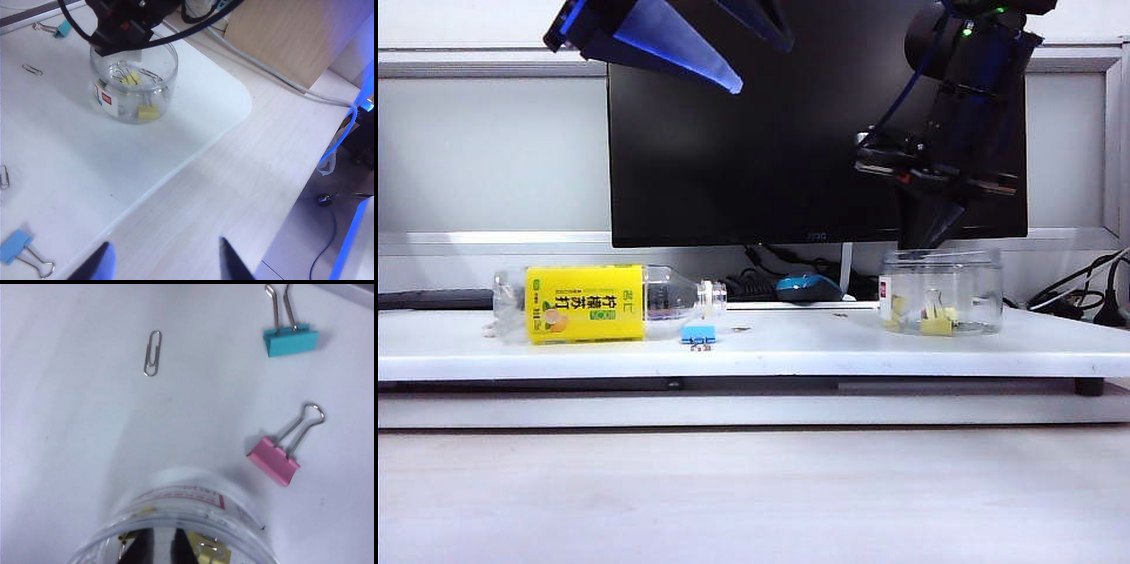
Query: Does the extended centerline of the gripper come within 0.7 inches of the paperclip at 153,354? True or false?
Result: False.
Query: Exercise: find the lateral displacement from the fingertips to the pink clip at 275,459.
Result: Right 2.1 inches.
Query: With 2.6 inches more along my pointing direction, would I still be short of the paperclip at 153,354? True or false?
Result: True.
